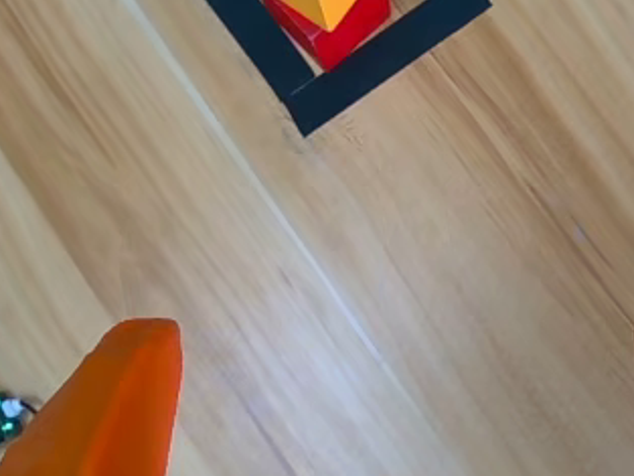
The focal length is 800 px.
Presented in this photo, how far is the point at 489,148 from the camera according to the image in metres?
0.35

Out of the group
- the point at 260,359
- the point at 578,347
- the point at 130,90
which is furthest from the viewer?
the point at 130,90

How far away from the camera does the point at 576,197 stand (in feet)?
1.11

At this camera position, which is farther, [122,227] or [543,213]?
[122,227]

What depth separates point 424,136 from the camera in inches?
13.92

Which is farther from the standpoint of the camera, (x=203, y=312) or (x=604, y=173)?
(x=203, y=312)

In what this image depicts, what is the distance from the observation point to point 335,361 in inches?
13.66

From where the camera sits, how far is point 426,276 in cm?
34.5

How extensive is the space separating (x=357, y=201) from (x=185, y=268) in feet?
0.27

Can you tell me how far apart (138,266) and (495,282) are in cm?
16.0

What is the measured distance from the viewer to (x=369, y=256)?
0.35 m

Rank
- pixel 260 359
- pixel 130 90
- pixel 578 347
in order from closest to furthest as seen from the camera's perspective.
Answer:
pixel 578 347 < pixel 260 359 < pixel 130 90

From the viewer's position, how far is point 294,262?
1.168 ft

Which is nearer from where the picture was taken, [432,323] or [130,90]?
[432,323]

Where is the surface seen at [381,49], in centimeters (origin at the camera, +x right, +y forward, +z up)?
(3.0, 36.2, 8.4)

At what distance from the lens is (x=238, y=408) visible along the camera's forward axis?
1.153ft

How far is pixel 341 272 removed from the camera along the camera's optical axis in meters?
0.35

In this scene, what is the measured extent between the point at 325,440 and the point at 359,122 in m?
0.14

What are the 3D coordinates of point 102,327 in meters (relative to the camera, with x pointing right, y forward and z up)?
(-0.097, 0.367, -0.041)

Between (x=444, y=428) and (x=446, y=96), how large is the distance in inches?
5.74

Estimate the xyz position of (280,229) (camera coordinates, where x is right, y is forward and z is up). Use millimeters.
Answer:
(-16, 359, 3)

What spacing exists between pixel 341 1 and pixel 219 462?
201mm

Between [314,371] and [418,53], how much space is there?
0.15m
